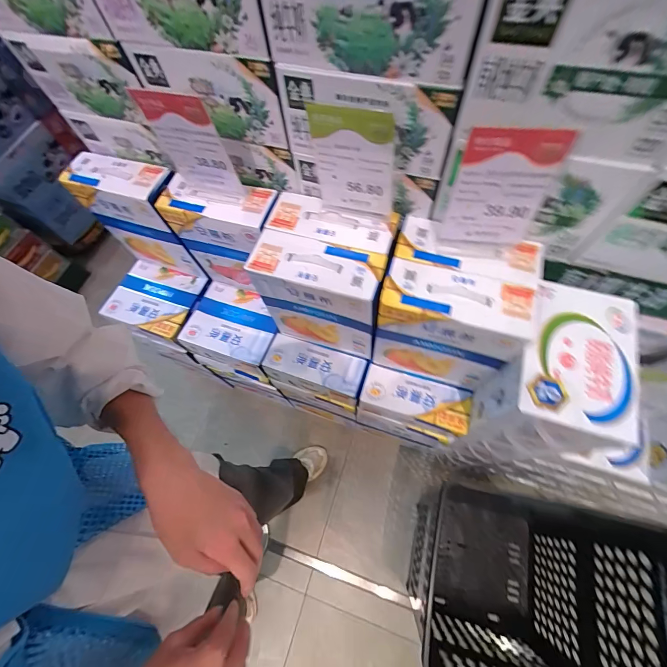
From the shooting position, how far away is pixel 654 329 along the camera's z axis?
0.72 meters

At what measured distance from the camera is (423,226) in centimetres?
67.1

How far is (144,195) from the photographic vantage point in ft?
2.55

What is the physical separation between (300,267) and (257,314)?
38.9 cm

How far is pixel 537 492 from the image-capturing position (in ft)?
3.58

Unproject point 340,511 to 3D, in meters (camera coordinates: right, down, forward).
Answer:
(0.025, 0.675, 1.254)

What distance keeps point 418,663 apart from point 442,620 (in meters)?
0.18

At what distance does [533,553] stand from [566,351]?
84.2 cm

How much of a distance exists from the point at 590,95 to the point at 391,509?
49.50 inches

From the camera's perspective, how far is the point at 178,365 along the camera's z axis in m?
1.42

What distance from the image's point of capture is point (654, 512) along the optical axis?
862 millimetres

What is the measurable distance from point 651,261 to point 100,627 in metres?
0.94

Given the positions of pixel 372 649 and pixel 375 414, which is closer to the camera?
pixel 375 414

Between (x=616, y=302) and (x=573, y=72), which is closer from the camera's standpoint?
(x=573, y=72)

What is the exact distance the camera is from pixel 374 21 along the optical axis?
431 mm

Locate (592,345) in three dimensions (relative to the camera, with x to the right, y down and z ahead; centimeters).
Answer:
(46.6, 2.2, 59.4)

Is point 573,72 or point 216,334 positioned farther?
point 216,334

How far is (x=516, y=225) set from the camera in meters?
0.58

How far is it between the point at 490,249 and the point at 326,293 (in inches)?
12.65

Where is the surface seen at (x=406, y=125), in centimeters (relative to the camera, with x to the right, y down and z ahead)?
(11.5, -32.9, 52.3)

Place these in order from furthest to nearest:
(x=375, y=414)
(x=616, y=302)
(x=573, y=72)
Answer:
(x=375, y=414) > (x=616, y=302) > (x=573, y=72)

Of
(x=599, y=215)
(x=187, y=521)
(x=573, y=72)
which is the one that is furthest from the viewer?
(x=599, y=215)

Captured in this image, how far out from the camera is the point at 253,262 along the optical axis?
667mm
